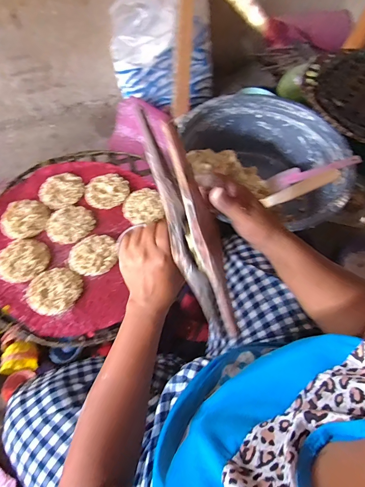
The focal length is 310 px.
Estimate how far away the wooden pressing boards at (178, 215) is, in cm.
34.4
